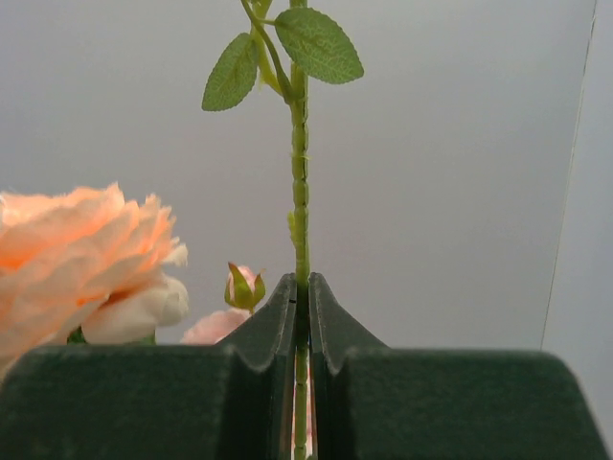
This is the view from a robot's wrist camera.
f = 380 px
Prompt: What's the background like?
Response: A plain grey wall or panel

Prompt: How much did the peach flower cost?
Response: Can't tell from the photo

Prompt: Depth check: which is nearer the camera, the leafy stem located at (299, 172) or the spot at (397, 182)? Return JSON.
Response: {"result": "leafy stem located at (299, 172)"}

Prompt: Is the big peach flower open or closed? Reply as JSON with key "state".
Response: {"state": "open"}

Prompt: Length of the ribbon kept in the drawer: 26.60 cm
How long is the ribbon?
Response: The ribbon is 26.60 cm long.

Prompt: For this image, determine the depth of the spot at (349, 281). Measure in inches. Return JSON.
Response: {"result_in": 20.0}

